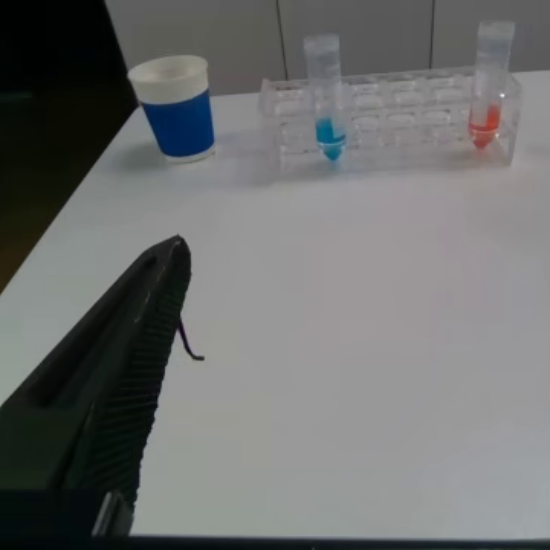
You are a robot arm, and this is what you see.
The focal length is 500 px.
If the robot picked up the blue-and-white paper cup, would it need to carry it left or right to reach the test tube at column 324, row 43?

right

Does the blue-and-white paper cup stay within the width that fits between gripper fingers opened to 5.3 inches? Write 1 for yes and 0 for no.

1

